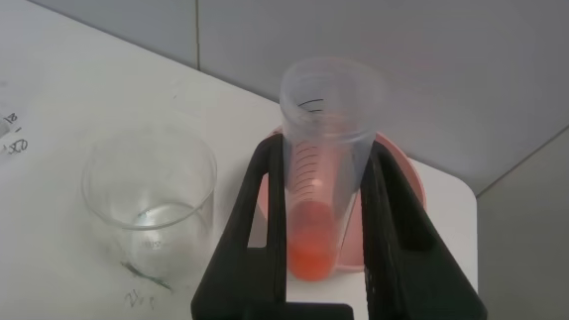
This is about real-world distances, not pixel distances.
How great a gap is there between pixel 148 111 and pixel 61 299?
20.4 cm

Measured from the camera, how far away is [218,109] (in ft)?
1.282

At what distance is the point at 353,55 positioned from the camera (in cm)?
33.4

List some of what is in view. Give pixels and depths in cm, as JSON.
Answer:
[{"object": "red tube", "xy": [320, 207], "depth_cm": 12.3}]

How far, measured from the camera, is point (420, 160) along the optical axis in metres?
0.403

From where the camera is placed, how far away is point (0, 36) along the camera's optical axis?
0.398 meters

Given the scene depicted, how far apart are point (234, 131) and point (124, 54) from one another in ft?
0.604

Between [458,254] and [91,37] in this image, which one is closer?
[458,254]

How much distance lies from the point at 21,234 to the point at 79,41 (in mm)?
265

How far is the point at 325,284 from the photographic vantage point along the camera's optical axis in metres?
0.288

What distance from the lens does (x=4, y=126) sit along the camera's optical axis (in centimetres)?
32.1

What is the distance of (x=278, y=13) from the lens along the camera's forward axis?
330 mm

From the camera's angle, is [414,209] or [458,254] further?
[458,254]

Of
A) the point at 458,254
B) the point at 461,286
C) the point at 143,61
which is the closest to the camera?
the point at 461,286

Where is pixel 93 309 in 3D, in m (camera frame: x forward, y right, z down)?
(0.245, -0.145, 0.114)

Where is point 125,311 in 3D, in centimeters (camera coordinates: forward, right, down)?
(24.8, -12.2, 11.6)

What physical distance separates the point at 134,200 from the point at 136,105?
0.416 feet

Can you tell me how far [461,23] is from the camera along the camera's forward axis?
0.275 metres
